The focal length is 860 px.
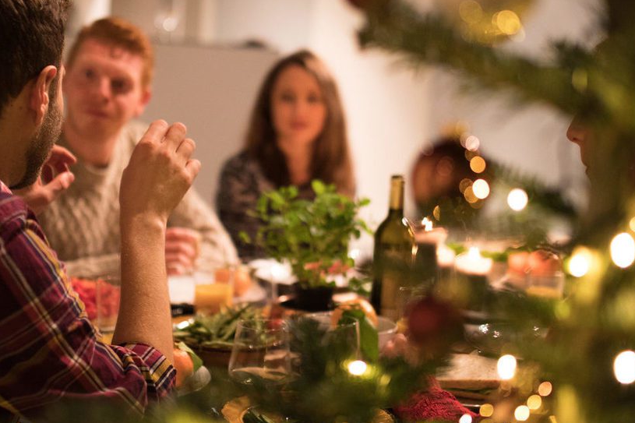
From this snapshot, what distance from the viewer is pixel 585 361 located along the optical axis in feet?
1.51

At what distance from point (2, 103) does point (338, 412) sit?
0.67 meters

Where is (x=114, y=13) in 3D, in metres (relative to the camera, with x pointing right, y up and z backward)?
(-1.08, 1.05, -4.56)

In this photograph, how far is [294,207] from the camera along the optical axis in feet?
5.90

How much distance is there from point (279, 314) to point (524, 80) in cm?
129

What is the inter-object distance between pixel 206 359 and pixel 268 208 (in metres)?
1.94

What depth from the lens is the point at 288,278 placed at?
1955mm

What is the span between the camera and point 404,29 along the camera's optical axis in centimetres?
43

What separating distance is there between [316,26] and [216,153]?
115 centimetres

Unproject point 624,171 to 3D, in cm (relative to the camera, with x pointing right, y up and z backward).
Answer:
(16, 2, -46)

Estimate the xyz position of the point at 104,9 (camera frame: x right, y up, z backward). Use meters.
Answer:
(-1.10, 1.04, -4.43)

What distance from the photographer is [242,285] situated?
189 cm

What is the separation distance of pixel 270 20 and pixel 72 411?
14.6 ft

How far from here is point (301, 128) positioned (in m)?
3.10

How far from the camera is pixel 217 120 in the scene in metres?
3.89

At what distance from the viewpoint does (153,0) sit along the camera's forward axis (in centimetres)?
459

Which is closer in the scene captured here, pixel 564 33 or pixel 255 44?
pixel 564 33

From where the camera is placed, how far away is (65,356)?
0.86 m

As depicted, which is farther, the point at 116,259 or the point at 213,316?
the point at 116,259

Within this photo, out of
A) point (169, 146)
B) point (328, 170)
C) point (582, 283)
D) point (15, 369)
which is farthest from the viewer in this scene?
point (328, 170)

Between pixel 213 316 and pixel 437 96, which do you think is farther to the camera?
pixel 437 96

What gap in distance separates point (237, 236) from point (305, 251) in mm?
1327

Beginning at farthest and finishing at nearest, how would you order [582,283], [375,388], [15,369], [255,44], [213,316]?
[255,44]
[213,316]
[15,369]
[375,388]
[582,283]
